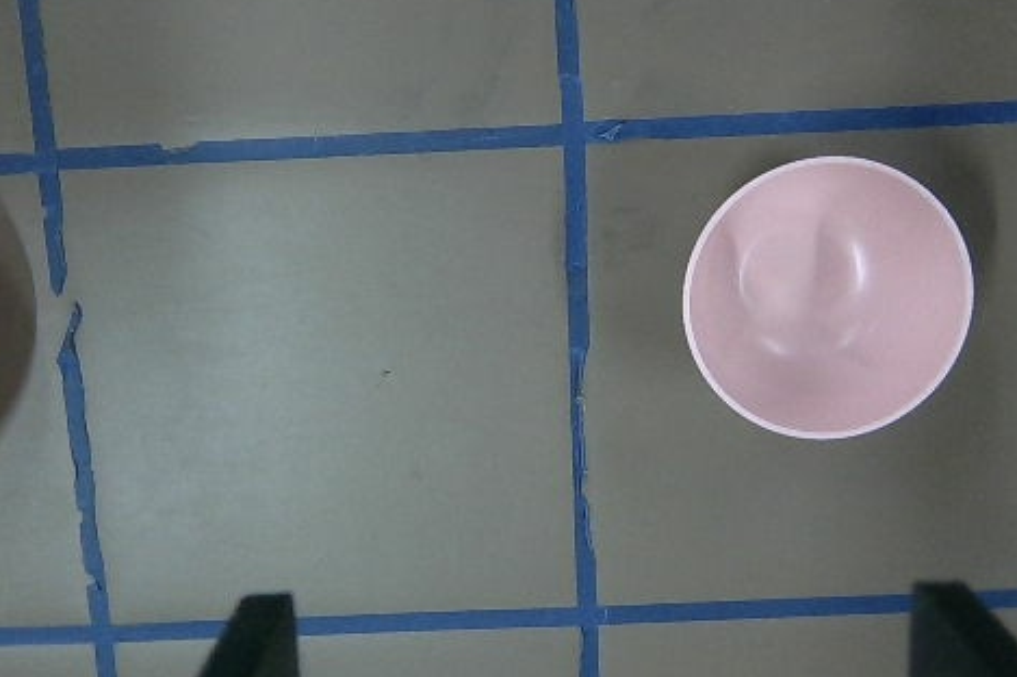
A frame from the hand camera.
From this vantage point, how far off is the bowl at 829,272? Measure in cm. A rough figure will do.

About 46 cm from the camera.

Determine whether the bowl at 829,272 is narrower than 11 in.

Yep.

